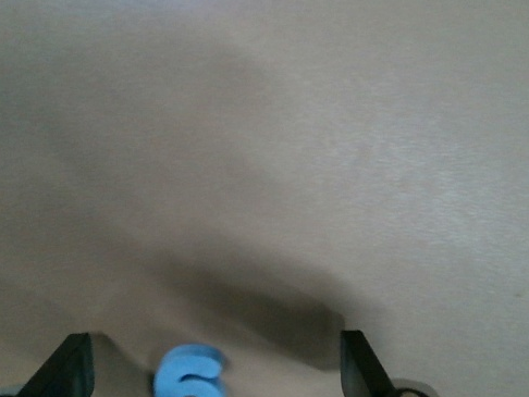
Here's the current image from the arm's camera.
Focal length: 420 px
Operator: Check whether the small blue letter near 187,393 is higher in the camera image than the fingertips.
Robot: no
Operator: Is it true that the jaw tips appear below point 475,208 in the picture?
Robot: yes
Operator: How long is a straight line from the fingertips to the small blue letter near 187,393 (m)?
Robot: 0.025 m
